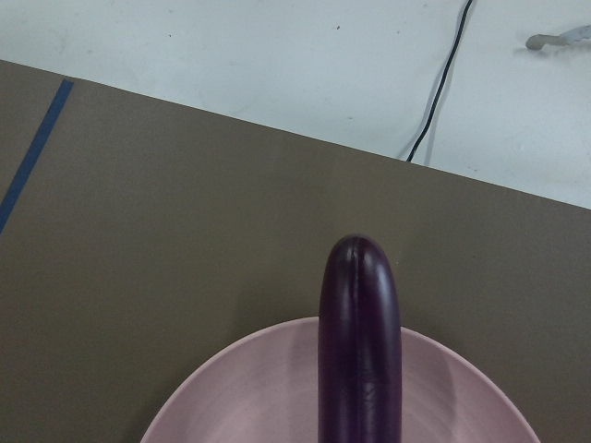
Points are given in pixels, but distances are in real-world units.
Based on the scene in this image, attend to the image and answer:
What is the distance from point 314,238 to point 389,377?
11.0cm

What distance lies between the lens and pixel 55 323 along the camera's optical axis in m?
0.279

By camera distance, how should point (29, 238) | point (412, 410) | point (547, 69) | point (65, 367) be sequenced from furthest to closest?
point (547, 69) → point (29, 238) → point (65, 367) → point (412, 410)

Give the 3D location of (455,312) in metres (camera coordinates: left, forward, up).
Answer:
(-0.098, 0.265, -0.055)

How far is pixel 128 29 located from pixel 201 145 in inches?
9.67

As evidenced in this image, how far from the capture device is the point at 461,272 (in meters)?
0.271

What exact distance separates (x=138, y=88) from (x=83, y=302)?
0.248 meters

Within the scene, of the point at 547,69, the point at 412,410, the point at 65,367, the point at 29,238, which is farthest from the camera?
the point at 547,69

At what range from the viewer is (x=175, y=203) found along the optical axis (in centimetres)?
29.6

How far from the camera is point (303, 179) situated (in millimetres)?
294

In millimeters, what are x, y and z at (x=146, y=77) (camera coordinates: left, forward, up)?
(154, 442, 151)

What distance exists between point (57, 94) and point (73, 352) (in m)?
0.191

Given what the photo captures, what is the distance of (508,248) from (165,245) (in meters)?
0.223

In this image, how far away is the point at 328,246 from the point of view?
0.921ft

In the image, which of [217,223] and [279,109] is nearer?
[217,223]

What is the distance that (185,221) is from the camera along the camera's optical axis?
29.2 centimetres

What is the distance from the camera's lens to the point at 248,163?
30.0cm

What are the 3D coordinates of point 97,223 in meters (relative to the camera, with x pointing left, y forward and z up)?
(0.137, 0.296, 0.000)

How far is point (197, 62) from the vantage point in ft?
1.456

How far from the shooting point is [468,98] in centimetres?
41.3

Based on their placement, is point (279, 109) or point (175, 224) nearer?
point (175, 224)

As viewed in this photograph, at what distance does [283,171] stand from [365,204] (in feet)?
0.197

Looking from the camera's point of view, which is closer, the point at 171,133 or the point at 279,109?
the point at 171,133
